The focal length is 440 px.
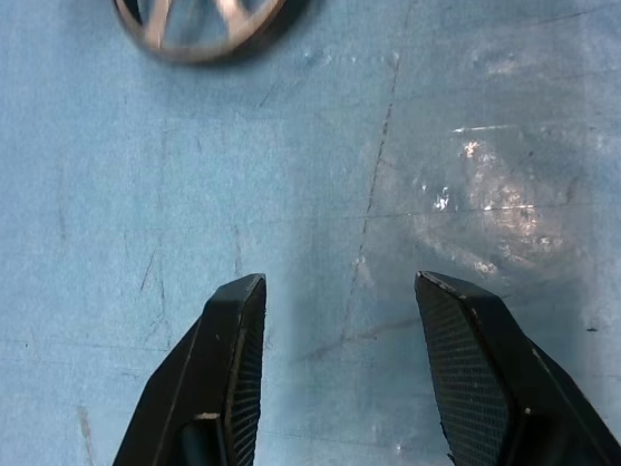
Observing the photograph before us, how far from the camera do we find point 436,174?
0.131 metres

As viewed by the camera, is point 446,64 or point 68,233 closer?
point 446,64

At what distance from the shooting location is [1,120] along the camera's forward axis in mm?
214

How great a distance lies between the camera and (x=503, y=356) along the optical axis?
0.068 metres

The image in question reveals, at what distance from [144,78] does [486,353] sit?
169mm

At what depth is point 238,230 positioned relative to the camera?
0.154 m

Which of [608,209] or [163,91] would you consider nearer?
[608,209]

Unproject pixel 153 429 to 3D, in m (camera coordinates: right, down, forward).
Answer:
(-0.022, 0.028, 0.061)

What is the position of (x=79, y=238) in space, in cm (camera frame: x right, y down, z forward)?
(-9.8, 0.2, 18.4)

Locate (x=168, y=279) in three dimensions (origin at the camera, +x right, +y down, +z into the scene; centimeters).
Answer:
(-5.3, 1.8, 16.4)

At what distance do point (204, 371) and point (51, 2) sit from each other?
0.725 feet

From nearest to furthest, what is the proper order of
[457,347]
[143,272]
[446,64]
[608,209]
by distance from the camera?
[457,347], [608,209], [446,64], [143,272]

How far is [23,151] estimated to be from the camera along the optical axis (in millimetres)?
205

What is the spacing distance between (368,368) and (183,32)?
145 millimetres

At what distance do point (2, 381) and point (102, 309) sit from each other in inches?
2.72

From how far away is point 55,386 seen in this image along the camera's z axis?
18.1 centimetres

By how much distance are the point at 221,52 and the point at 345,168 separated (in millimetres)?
67

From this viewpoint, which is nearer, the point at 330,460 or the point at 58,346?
the point at 330,460

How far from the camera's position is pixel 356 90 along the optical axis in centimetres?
14.4

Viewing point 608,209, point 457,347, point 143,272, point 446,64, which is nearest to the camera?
point 457,347

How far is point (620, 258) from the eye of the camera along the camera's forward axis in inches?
4.36

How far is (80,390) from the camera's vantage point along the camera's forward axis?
17.6 cm

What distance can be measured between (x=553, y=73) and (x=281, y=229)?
91 millimetres
